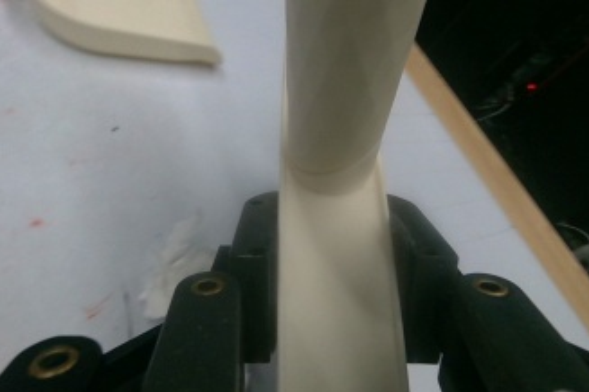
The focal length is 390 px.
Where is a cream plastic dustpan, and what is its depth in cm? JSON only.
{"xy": [166, 24], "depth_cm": 25.7}
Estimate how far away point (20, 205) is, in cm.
15.7
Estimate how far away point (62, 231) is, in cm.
15.9
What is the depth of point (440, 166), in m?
0.311
